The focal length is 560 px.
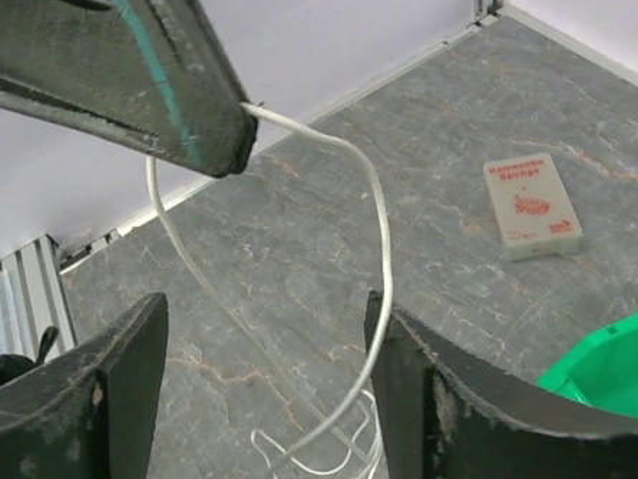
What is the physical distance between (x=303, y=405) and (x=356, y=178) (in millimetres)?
282

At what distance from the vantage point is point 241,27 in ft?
2.275

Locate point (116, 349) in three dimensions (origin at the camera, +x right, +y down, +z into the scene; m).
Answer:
(-0.038, 0.021, 0.102)

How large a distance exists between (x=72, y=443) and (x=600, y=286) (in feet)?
1.787

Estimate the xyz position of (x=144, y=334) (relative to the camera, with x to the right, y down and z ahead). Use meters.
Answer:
(-0.038, 0.020, 0.118)

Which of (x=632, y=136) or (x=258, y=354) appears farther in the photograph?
(x=632, y=136)

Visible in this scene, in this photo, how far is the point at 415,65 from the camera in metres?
0.781

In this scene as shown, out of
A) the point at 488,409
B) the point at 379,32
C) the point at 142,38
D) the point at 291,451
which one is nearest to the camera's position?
the point at 488,409

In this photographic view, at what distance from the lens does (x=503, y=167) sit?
60.6cm

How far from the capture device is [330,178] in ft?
2.268

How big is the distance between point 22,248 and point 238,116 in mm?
753

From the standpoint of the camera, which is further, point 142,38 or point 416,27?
point 416,27

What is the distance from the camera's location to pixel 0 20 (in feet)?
0.331

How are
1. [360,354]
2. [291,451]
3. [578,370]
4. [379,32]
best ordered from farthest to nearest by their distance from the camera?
1. [379,32]
2. [360,354]
3. [291,451]
4. [578,370]

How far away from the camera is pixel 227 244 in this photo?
66.5cm

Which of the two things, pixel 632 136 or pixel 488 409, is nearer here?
pixel 488 409

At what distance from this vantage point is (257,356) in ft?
1.864

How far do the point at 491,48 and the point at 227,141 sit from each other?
748mm

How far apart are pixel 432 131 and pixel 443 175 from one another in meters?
0.075

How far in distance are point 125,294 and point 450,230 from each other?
0.381 meters

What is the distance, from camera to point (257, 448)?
1.680 ft

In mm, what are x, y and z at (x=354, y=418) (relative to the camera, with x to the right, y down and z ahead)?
(32, 161, 510)

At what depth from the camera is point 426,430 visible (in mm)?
95
